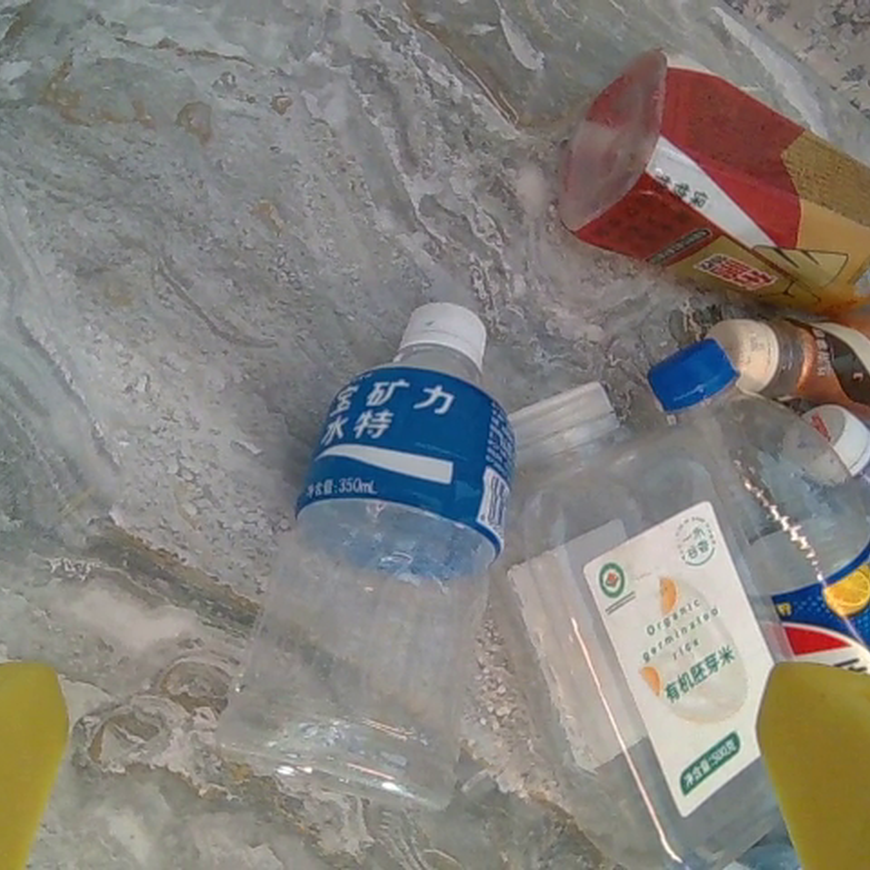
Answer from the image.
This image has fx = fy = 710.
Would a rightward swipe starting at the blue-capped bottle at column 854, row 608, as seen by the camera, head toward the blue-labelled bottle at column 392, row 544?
no
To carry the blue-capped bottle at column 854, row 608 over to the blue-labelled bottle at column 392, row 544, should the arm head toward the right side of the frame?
no
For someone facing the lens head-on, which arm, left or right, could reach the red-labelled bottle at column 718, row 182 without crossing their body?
left
